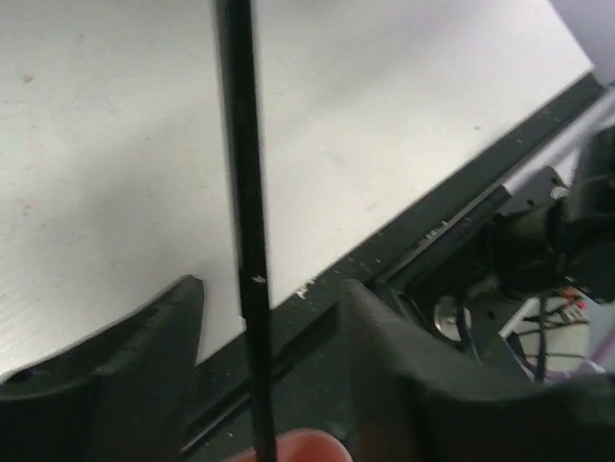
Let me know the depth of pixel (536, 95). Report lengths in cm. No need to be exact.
44cm

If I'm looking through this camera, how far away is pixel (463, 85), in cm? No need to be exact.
40cm

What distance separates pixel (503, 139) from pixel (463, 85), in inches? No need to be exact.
2in

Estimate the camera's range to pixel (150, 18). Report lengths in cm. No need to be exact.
30cm

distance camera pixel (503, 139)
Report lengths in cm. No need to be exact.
41cm

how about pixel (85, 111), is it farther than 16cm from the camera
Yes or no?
yes

